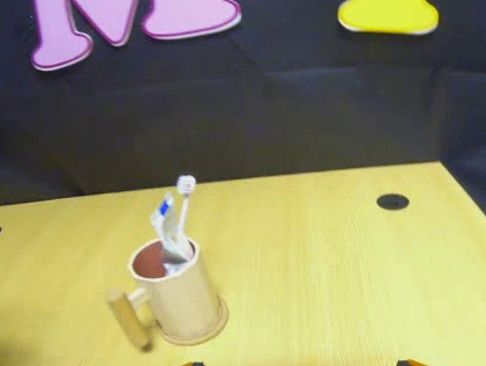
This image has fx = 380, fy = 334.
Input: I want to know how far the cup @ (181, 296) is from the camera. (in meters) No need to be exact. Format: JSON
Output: {"value_m": 0.35}
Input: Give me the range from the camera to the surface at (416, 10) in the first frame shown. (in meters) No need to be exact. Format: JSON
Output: {"value_m": 0.49}
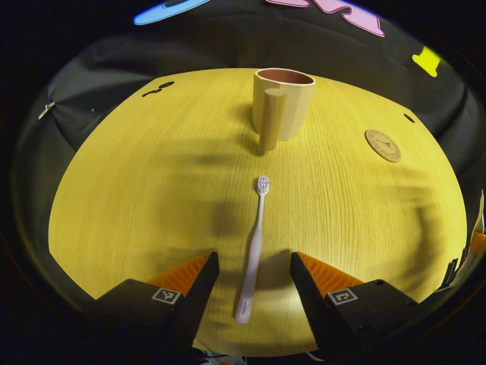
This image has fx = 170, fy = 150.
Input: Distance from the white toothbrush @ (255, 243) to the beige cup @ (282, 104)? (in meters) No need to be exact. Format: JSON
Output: {"value_m": 0.15}
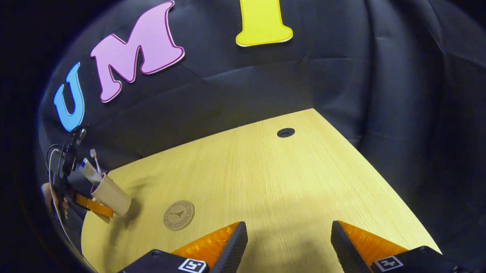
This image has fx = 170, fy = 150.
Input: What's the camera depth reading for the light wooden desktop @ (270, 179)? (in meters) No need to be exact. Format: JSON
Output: {"value_m": 0.33}
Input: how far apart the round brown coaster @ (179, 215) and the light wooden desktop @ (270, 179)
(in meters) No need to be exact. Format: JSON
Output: {"value_m": 0.22}
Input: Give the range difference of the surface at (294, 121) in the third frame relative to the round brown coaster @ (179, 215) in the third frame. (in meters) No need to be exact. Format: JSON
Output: {"value_m": 0.21}
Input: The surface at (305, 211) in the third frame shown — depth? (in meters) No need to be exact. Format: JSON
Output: {"value_m": 0.24}
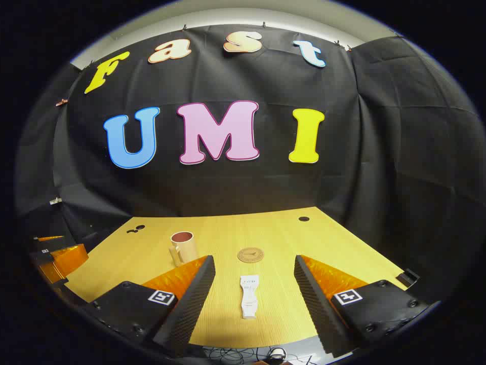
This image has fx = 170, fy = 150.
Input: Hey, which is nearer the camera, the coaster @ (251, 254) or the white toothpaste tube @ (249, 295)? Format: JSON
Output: {"value": "white toothpaste tube"}
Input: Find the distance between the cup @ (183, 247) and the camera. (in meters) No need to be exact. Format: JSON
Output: {"value_m": 0.43}
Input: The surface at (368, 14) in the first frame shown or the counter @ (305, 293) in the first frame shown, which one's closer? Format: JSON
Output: {"value": "counter @ (305, 293) in the first frame shown"}
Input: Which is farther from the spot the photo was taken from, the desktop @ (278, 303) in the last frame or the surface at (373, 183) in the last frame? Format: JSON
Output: {"value": "surface at (373, 183) in the last frame"}
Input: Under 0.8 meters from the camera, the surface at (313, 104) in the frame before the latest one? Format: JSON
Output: {"value": true}
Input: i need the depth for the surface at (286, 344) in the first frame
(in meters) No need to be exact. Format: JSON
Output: {"value_m": 0.35}
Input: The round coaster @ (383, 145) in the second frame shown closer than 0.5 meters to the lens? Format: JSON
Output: {"value": true}
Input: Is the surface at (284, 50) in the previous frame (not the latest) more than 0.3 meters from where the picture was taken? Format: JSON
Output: {"value": true}
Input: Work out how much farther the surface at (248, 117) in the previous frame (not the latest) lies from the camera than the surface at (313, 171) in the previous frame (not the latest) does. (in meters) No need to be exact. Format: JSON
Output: {"value_m": 0.29}
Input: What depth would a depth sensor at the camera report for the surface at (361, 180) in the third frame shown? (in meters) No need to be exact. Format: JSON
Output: {"value_m": 0.24}
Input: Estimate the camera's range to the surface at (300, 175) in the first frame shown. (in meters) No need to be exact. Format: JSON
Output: {"value_m": 0.71}
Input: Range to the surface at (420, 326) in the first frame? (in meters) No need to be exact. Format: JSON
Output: {"value_m": 0.33}
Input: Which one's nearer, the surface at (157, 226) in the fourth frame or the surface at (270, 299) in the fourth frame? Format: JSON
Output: {"value": "surface at (270, 299) in the fourth frame"}
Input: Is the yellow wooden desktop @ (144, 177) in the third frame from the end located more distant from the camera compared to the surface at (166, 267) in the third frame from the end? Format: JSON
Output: {"value": true}
